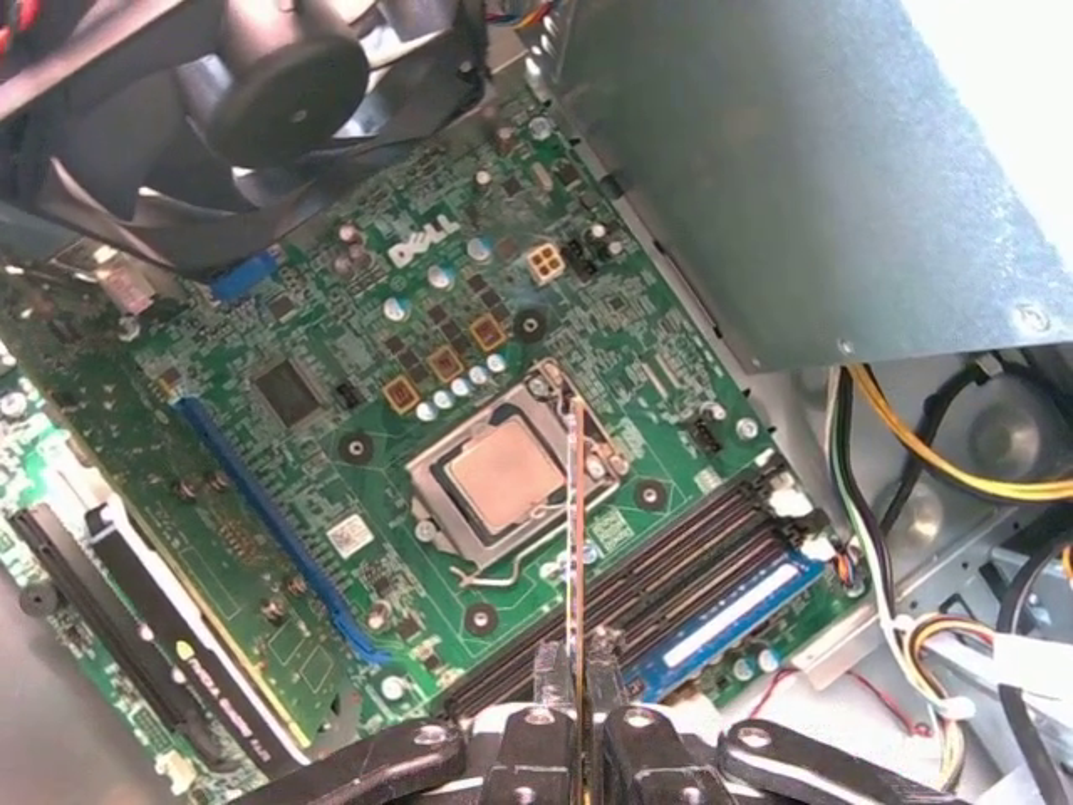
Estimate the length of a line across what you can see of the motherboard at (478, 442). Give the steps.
Physical span ≈ 23.9 cm
Opposite edges: (66, 598), (714, 354)
Apparent span = √((714 − 66)² + (598 − 354)²) = 692 px
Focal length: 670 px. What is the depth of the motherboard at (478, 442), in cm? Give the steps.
Distance = focal length × physical span ÷ apparent span = 670 × 23.9 ÷ 692 = 23.1 cm
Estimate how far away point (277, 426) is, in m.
0.235
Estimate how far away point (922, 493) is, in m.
0.266
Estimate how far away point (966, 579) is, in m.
0.262
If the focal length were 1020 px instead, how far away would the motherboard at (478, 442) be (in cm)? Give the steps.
Distance = focal length × physical span ÷ apparent span = 1020 × 23.9 ÷ 692 = 35.2 cm
